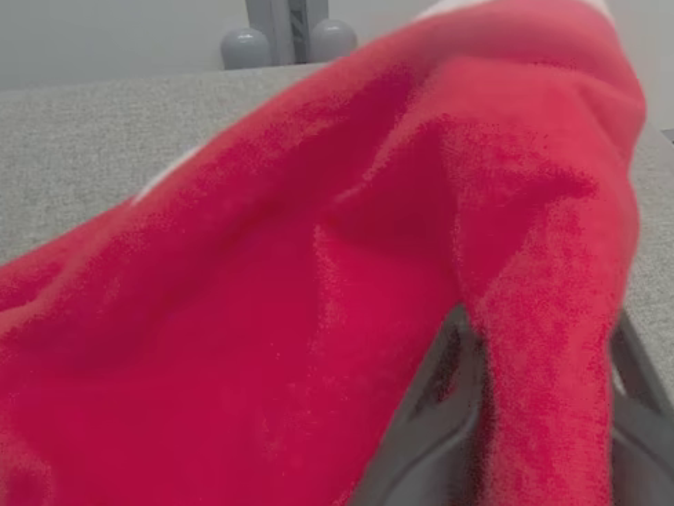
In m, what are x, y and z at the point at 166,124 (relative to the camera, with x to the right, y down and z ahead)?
(-0.066, -0.052, 0.299)

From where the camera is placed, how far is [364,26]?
2.011 feet

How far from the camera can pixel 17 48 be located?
1.920 ft

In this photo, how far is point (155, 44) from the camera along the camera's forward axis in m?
0.600

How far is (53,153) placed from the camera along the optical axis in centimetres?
28.7

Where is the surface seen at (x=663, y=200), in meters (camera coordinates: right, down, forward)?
(0.129, -0.020, 0.253)

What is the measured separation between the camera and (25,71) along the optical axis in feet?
1.965

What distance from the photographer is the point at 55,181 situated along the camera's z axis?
27.3cm

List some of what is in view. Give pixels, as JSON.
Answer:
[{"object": "garment", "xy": [265, 366]}]

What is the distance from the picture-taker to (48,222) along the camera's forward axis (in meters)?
0.255

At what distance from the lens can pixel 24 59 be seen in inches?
23.31
